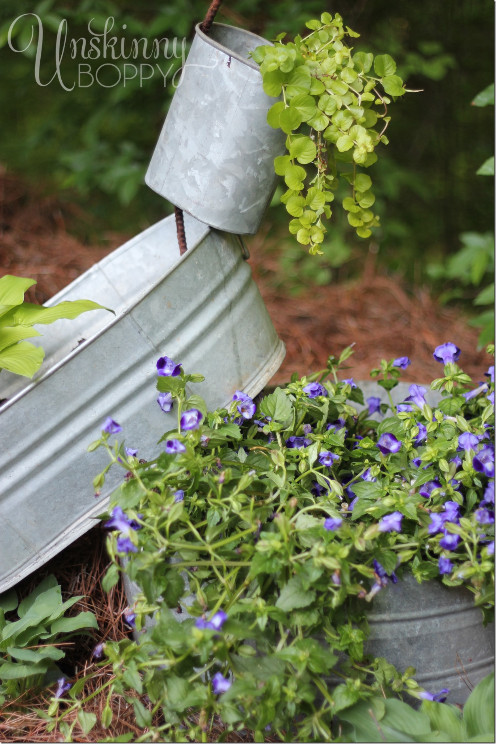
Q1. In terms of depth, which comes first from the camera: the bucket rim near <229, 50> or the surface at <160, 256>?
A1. Looks like the bucket rim near <229, 50>.

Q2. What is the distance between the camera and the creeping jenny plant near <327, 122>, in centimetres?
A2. Somewhere near 93.0 cm.

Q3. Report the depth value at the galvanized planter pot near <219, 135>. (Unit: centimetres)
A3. About 95.6 cm.

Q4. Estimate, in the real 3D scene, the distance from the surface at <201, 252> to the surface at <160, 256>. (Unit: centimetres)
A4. approx 20.9 cm

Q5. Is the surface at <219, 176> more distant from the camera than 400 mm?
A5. Yes.

